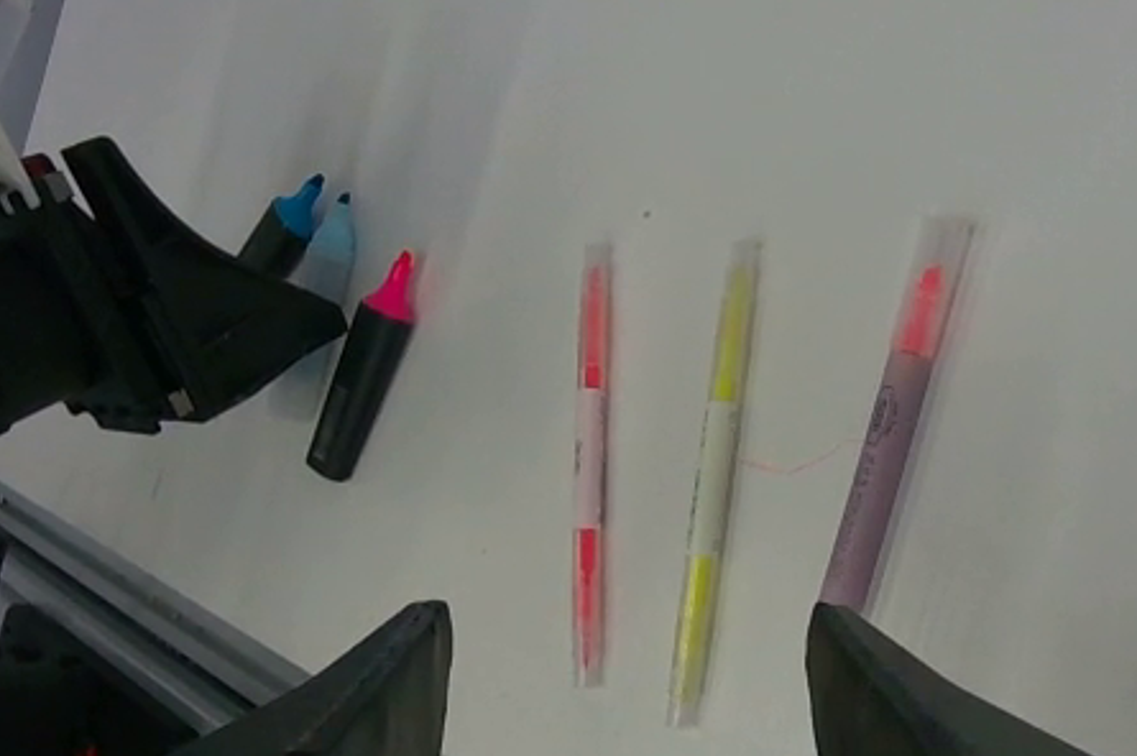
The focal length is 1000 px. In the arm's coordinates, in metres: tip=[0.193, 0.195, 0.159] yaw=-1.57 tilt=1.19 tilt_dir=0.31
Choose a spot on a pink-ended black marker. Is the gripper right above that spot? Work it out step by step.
Pink-ended black marker: at (381, 328)
Going straight down, the gripper lands at: (963, 660)
Offset right in the image ~ -0.218 m
Offset up in the image ~ 0.138 m
Image right, in the arm's axes = (cos(yaw), sin(yaw)) = (cos(-1.57), sin(-1.57)) = (0.001, -1.000)
Image up, in the arm's axes = (-sin(yaw), cos(yaw)) = (1.000, 0.001)
Move = offset right * image right + offset up * image up = -0.218 * (0.001, -1.000) + 0.138 * (1.000, 0.001) = (0.138, 0.218) m
New position = tip + move = (0.193, 0.195) + (0.138, 0.218) = (0.331, 0.413) m
Length of the move = sqrt(0.138**2 + 0.218**2) = 0.258 m
Lined up (within 0.02 m)? 0.258 >= 0.02, so no
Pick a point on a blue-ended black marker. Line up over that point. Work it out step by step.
Blue-ended black marker: at (279, 238)
Going straight down, the gripper lands at: (963, 660)
Offset right in the image ~ -0.290 m
Offset up in the image ~ 0.198 m
Image right, in the arm's axes = (cos(yaw), sin(yaw)) = (cos(-1.57), sin(-1.57)) = (0.001, -1.000)
Image up, in the arm's axes = (-sin(yaw), cos(yaw)) = (1.000, 0.001)
Move = offset right * image right + offset up * image up = -0.290 * (0.001, -1.000) + 0.198 * (1.000, 0.001) = (0.198, 0.290) m
New position = tip + move = (0.193, 0.195) + (0.198, 0.290) = (0.391, 0.485) m
Length of the move = sqrt(0.198**2 + 0.290**2) = 0.351 m
Lined up before the move (within 0.02 m)? 0.351 >= 0.02, so no
